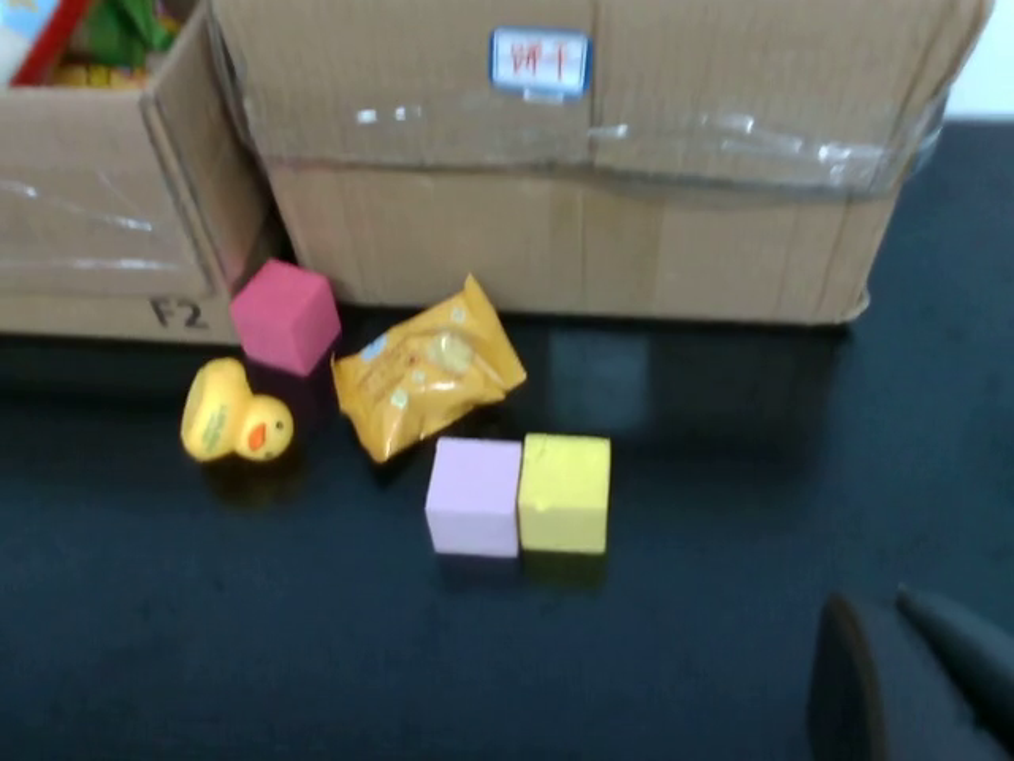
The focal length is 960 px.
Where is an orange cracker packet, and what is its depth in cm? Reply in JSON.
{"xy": [446, 363], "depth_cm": 43.9}
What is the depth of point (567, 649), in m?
0.379
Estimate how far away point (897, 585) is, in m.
0.392
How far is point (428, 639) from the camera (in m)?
0.383
